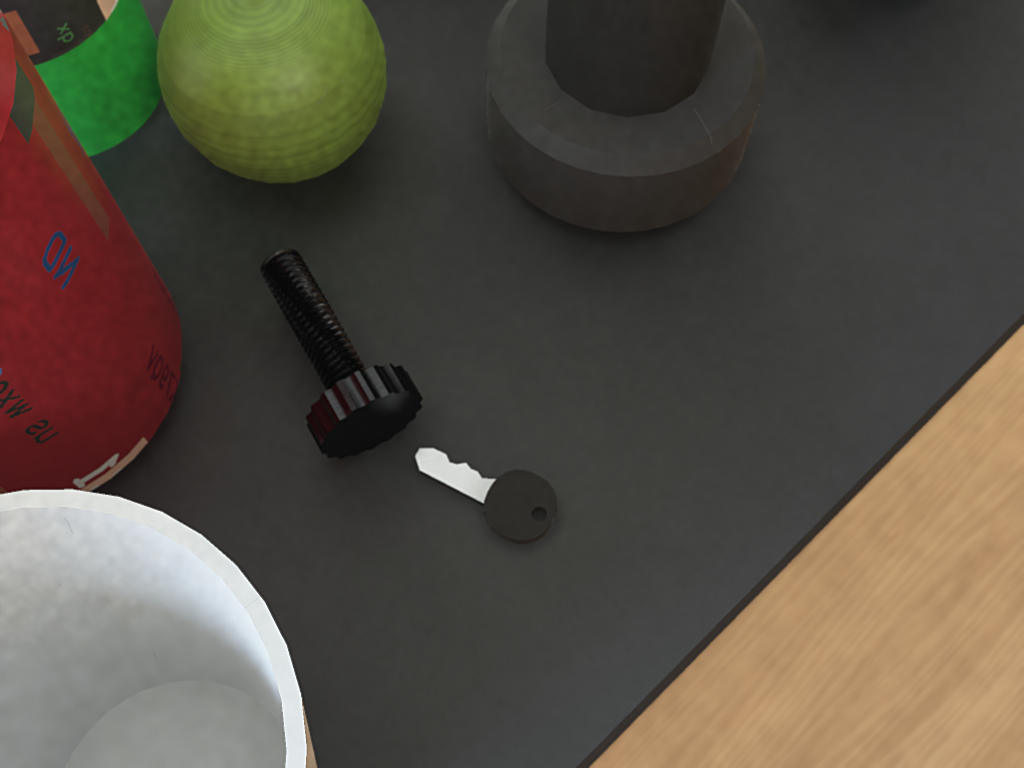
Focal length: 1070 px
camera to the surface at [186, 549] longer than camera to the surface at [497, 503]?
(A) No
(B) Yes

(A) No

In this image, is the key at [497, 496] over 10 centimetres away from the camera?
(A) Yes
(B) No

(A) Yes

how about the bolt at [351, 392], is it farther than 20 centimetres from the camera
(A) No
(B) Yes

(B) Yes

